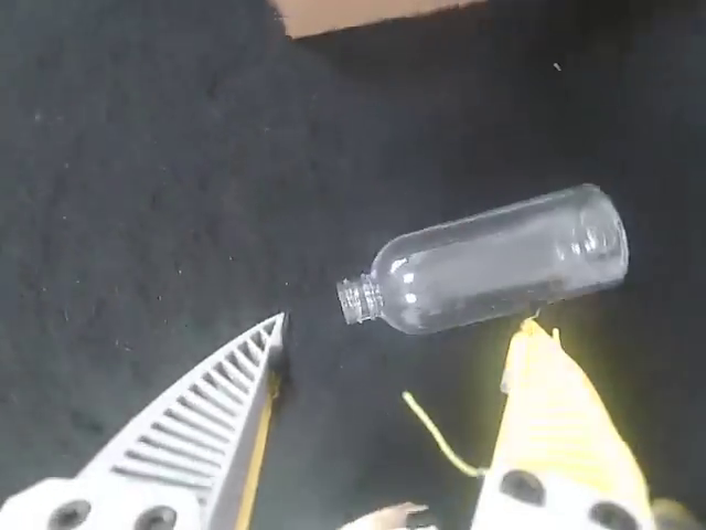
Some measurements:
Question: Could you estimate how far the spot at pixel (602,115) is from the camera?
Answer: Around 8.8 in.

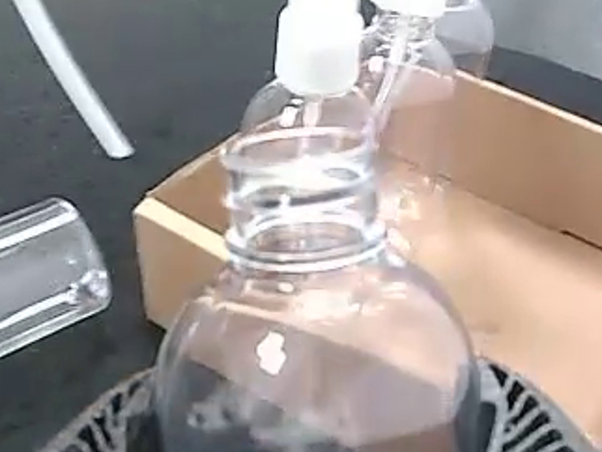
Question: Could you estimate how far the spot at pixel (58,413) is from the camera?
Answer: Around 10.4 in.

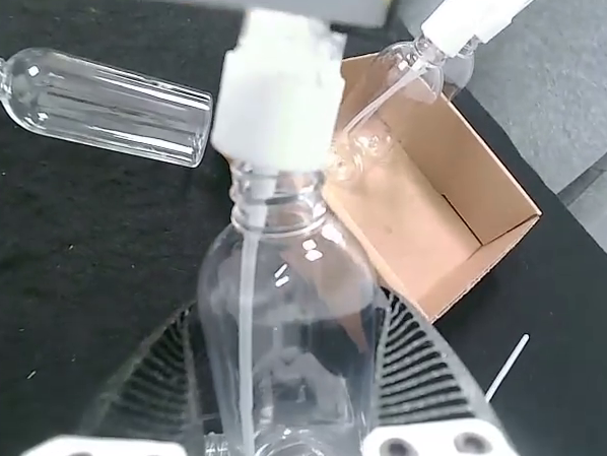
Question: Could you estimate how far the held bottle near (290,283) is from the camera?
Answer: Around 4.3 in.

